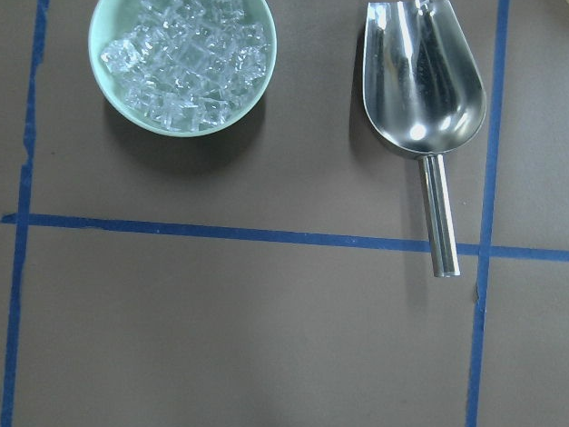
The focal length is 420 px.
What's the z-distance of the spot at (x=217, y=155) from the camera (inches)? That's 14.3 in.
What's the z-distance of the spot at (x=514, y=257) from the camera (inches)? That's 14.9 in.
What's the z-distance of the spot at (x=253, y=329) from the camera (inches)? That's 14.4 in.
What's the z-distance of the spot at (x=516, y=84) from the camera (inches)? That's 14.9 in.
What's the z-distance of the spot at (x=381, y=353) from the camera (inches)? That's 14.6 in.
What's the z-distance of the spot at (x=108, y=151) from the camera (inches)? That's 14.1 in.
